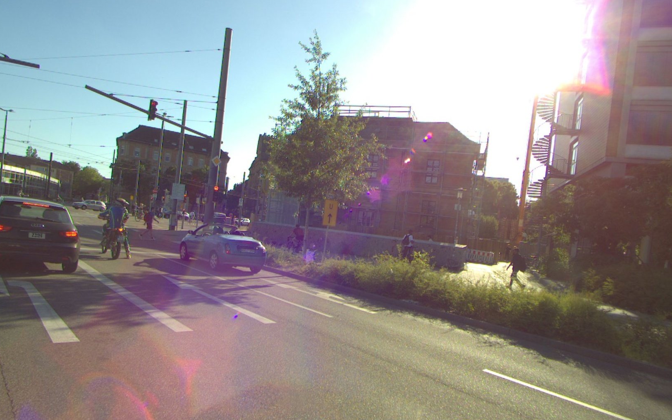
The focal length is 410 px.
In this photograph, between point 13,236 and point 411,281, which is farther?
point 411,281

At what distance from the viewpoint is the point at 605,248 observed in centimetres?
2504

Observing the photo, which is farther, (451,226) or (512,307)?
(451,226)

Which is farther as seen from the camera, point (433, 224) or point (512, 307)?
point (433, 224)

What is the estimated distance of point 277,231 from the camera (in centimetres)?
2761

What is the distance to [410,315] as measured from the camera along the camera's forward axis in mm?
8977

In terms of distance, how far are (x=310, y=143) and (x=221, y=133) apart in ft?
25.8

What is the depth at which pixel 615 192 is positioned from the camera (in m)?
23.0

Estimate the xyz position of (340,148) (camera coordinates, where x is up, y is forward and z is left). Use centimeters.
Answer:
(207, 1450, -14)

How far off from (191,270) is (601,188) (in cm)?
2313

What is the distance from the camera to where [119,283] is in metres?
8.18

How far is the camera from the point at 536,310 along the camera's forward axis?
8.31m

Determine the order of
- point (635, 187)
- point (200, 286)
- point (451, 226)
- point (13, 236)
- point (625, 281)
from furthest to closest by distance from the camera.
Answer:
point (451, 226) > point (635, 187) > point (625, 281) > point (200, 286) > point (13, 236)

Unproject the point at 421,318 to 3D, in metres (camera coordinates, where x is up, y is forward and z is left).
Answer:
(-2.31, 8.99, -1.89)

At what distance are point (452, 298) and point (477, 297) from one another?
1.90ft

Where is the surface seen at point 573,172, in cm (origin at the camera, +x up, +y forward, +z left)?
(299, 3488, -1995)

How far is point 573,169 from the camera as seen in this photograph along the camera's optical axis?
34.9 meters

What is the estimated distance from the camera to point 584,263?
76.0ft

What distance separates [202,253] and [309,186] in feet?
13.5

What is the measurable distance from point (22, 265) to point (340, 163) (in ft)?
28.2

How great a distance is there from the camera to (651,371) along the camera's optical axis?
260 inches

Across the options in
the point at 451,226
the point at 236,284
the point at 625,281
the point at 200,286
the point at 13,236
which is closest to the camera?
the point at 13,236

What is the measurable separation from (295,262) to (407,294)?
4.42m
